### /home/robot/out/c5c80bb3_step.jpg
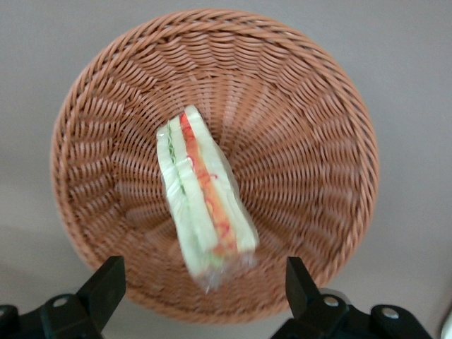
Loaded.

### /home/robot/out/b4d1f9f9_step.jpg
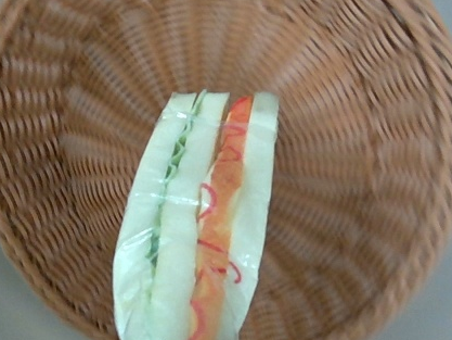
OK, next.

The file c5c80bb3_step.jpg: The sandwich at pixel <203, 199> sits 20 cm from the camera.
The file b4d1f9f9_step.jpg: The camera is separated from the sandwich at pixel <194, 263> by 13 cm.
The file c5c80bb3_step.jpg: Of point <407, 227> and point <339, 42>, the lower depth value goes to point <339, 42>.
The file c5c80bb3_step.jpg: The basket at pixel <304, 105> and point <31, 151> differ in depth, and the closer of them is the basket at pixel <304, 105>.
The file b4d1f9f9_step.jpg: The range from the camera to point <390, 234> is 26 cm.
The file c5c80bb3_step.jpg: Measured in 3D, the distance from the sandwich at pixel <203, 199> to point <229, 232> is 3 cm.
